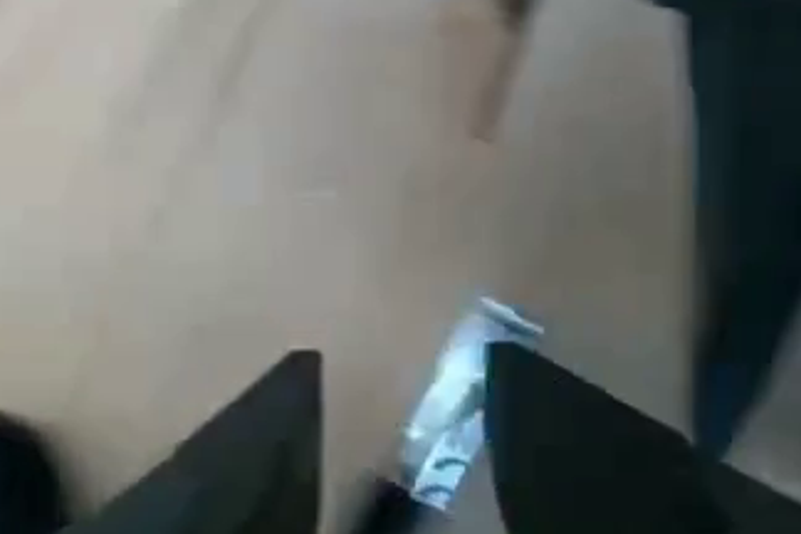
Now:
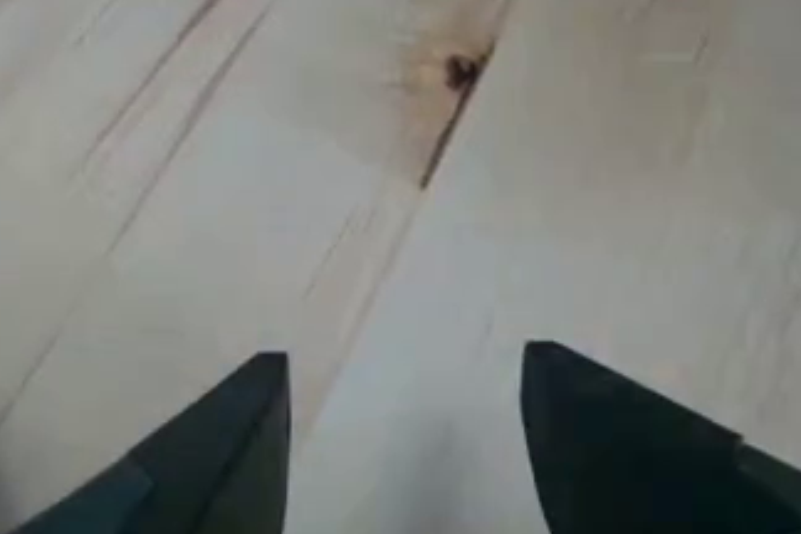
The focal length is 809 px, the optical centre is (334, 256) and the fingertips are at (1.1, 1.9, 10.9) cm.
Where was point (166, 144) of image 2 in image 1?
[193, 125]
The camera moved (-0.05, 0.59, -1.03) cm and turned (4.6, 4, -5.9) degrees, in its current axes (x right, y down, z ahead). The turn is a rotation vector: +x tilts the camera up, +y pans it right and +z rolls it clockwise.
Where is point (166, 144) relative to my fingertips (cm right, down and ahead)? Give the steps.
In image 1: (193, 125)
Lens distortion: small
Corrected for the turn = (193, 125) rotated by (-4.6, -4, 5.9) degrees = (147, 173)
Parallax in y = 173 − 144 = 29 px
Pixels from centre = 173 − 256 = -83 px
Depth = (focal length × move down − pixels from centre × move ahead) / parallax = (809 × 0.59 − (-83) × (-1.03)) / 29 = (477.31 − 85.49) / 29 = 391.82 / 29 = 13.5 cm
Right of the camera = (x − centre x) × depth / focal length = (166 − 334) × 13.5 / 809 = -2.8 cm
Down from the camera = (y − centre y) × depth / focal length = (144 − 256) × 13.5 / 809 = -1.9 cm
Offset = (right, down, depth) − fingertips = (-2.8, -1.9, 13.5) − (1.1, 1.9, 10.9) = (-3.9, -3.8, 2.6) cm
Would closing now pinch that exact spot? no
